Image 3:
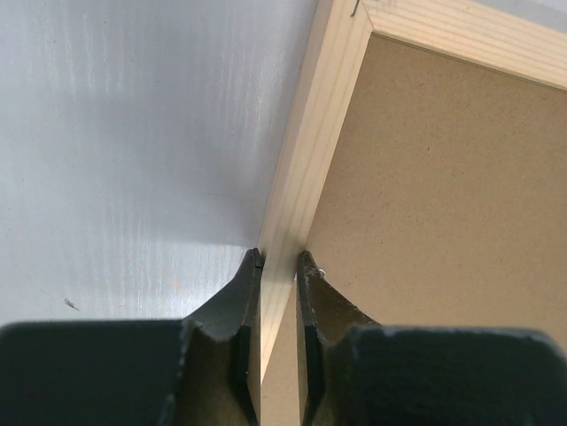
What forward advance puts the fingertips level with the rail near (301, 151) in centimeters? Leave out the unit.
2.4
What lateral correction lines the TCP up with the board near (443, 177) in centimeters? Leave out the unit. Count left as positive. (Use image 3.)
-7.6
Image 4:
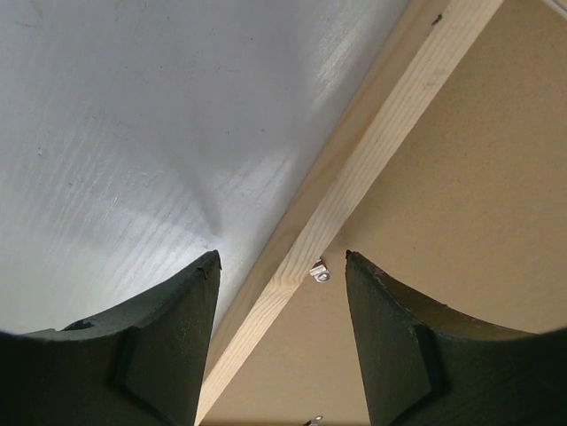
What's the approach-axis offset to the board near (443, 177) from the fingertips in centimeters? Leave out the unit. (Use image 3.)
3.3
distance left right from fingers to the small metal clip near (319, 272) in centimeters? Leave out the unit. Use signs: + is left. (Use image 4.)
-2.0
